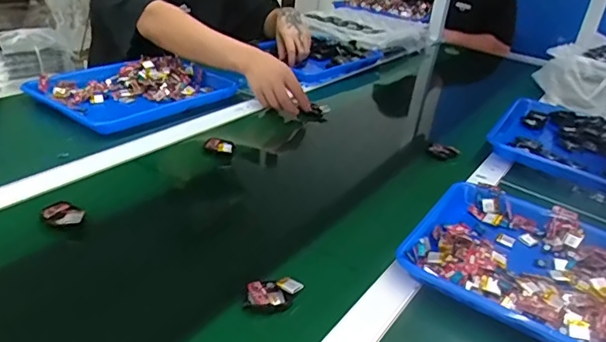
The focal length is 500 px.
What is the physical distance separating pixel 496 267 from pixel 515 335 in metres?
0.073

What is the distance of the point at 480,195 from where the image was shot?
0.694 m

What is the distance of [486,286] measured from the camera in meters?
0.523

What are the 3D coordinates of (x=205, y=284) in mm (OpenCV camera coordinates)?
(-256, 299, 1316)

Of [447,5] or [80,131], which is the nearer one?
[80,131]

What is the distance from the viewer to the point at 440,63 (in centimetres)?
202.8

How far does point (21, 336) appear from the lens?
1.105 m

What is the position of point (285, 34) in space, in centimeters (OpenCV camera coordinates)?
(-4.2, -31.9, 116.9)

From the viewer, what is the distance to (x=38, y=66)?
208.5 cm

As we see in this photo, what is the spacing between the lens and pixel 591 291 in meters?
0.516

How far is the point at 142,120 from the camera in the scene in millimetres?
845

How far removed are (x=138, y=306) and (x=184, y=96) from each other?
24.64 inches

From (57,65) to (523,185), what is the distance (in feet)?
6.630

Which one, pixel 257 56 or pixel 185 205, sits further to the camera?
pixel 185 205

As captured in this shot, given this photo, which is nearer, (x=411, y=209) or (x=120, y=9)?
(x=411, y=209)

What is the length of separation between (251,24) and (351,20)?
30.6 cm

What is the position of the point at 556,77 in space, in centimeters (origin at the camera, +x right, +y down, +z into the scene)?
(61.9, -22.7, 122.2)

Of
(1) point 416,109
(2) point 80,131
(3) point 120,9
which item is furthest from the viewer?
(1) point 416,109

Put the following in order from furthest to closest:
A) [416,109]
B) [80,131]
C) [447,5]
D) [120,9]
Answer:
1. [416,109]
2. [447,5]
3. [120,9]
4. [80,131]

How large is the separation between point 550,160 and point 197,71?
68.1 centimetres

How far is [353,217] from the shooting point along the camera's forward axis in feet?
3.171

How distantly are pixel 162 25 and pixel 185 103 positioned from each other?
0.600 feet

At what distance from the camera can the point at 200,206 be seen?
1354mm
